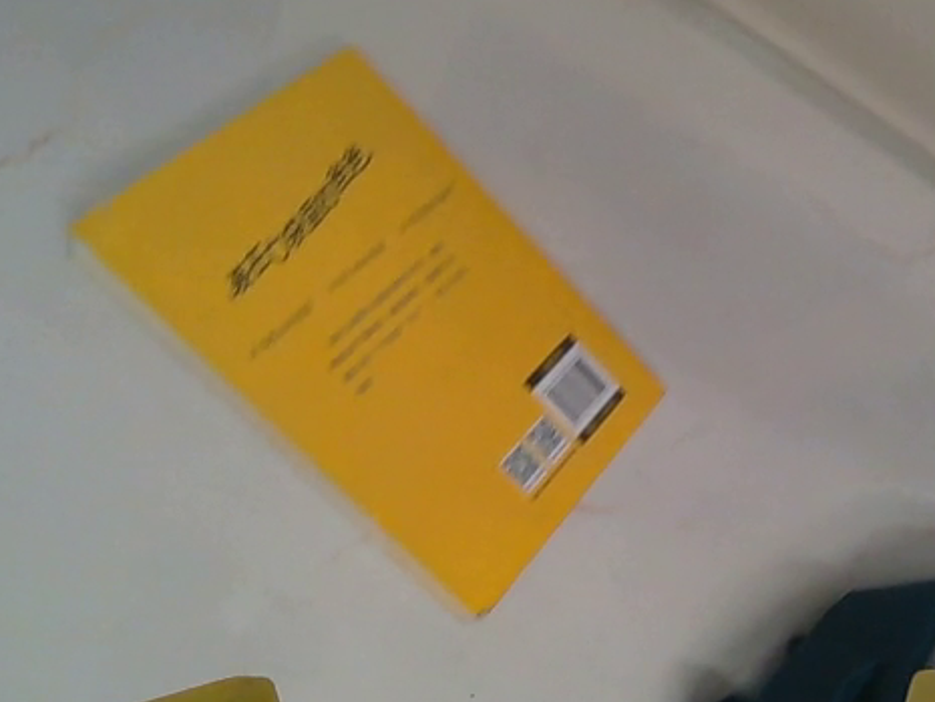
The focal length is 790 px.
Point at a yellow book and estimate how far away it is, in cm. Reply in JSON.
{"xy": [368, 320], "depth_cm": 31.8}
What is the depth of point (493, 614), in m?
0.34
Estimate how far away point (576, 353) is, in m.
0.36
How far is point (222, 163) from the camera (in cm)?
30.3
